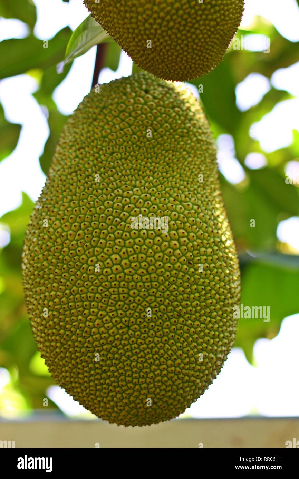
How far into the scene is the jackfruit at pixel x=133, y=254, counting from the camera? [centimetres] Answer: 83.6 centimetres
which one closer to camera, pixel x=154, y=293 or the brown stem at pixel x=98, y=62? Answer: pixel x=154, y=293
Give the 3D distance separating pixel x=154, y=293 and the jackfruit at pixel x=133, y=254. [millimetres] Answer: 47 millimetres
